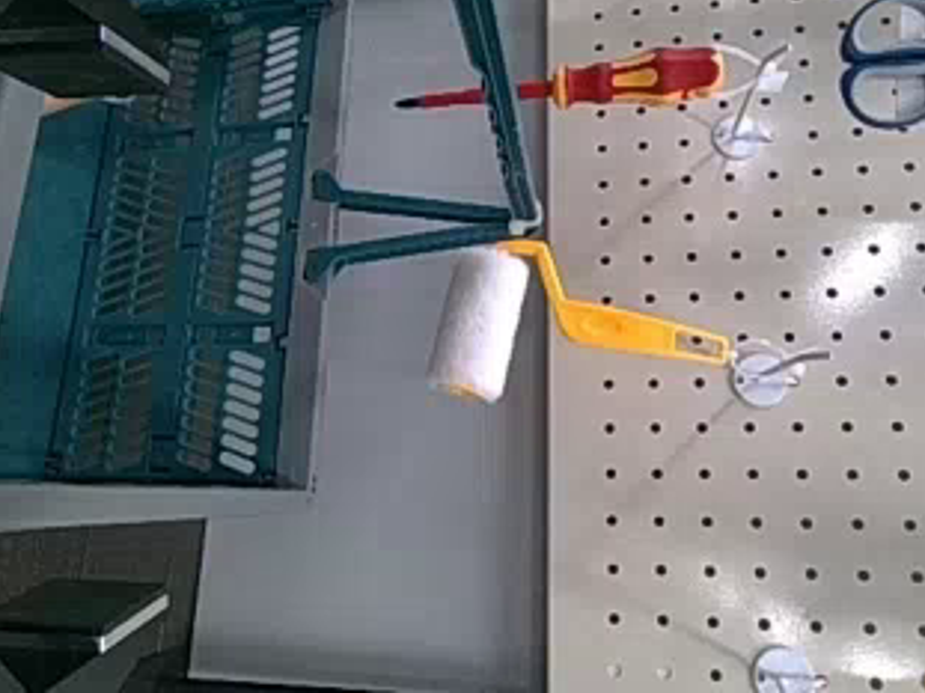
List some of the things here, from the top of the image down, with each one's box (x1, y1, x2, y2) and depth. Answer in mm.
1. red screwdriver: [396, 48, 723, 110]; 377 mm
2. yellow handle: [500, 241, 732, 366]; 349 mm
3. yellow paint roller: [428, 241, 732, 402]; 331 mm

